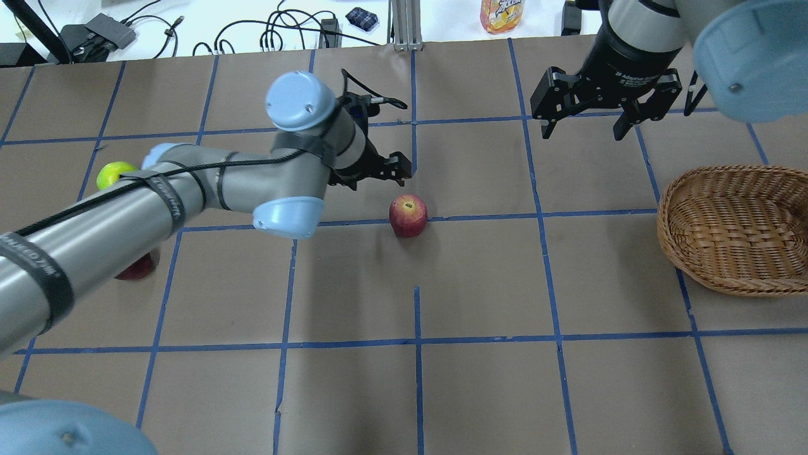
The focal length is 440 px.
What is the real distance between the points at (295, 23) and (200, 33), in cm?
27.0
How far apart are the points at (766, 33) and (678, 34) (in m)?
0.143
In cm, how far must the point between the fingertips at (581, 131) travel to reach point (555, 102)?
6.5
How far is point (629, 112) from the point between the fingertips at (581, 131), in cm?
7.2
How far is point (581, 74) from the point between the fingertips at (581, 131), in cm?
11.4
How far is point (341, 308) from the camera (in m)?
0.821
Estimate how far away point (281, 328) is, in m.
0.805
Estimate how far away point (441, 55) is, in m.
1.053
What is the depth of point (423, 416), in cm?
73.5
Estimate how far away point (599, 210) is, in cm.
86.9
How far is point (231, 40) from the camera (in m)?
1.224
